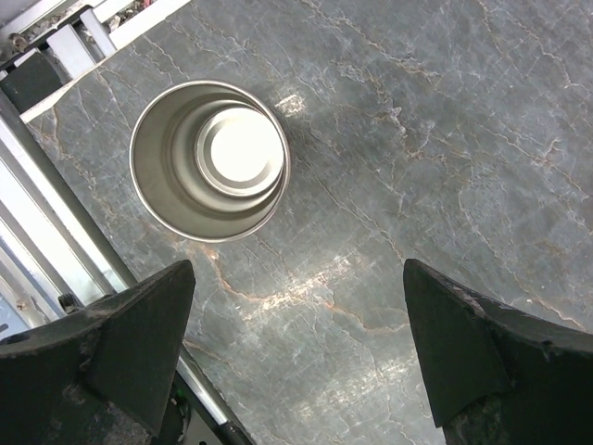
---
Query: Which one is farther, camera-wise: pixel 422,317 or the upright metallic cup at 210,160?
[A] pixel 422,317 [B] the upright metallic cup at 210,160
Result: B
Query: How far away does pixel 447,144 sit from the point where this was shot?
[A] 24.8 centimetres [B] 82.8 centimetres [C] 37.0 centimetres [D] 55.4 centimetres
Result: A
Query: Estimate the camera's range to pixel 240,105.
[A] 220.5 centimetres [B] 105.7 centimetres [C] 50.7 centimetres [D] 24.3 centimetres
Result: D
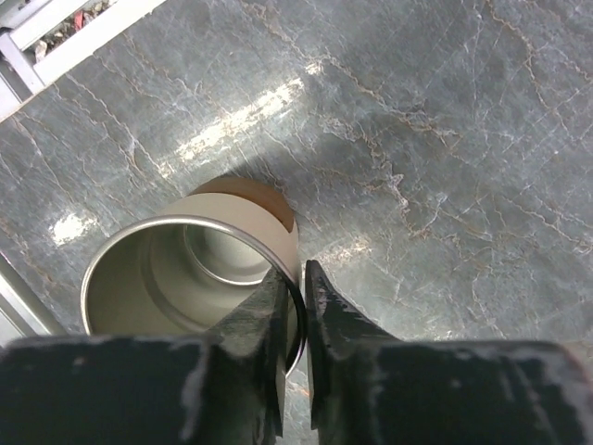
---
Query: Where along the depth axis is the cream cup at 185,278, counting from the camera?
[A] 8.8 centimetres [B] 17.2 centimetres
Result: B
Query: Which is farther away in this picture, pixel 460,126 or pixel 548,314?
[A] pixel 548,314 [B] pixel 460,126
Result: A
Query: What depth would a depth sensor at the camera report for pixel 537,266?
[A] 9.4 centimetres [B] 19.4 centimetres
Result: B
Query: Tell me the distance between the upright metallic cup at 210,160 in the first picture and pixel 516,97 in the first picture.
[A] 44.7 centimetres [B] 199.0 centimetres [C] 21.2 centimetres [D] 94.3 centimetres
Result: C
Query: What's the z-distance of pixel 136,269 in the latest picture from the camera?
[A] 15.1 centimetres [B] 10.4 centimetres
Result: A
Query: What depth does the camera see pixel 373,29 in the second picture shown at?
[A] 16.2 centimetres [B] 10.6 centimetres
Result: A
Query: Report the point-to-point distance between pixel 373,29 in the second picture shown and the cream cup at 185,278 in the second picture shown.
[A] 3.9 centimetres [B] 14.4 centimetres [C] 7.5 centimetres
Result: B
